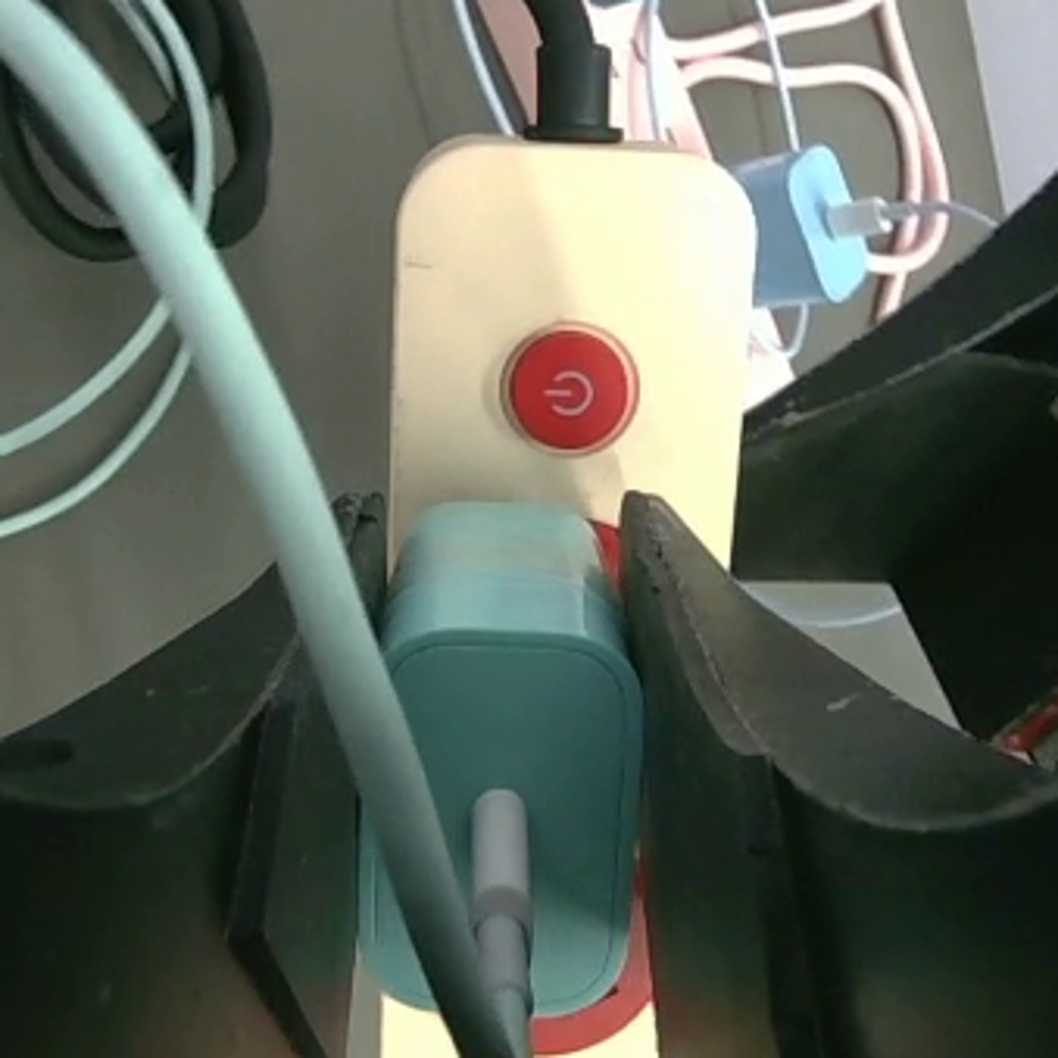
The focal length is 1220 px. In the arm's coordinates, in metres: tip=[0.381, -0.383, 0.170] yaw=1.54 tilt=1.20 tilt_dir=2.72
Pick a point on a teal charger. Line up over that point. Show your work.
Teal charger: at (500, 631)
Where the gripper would land: (501, 524)
Offset right in the picture ≈ -0.019 m
Offset up in the picture ≈ -0.012 m
Picture right, in the arm's axes = (cos(yaw), sin(yaw)) = (cos(1.54), sin(1.54)) = (0.031, 1.000)
Picture up, in the arm's axes = (-sin(yaw), cos(yaw)) = (-1.000, 0.031)
Move = offset right · picture right + offset up · picture up = -0.019 · (0.031, 1.000) + (-0.012) · (-1.000, 0.031) = (0.011, -0.019) m
New position = tip + move = (0.381, -0.383) + (0.011, -0.019) = (0.392, -0.402) m
Distance to move = √(0.011² + (-0.019)²) = 0.022 m
Lined up before the move (within 0.02 m)? 0.022 ≥ 0.02, so no
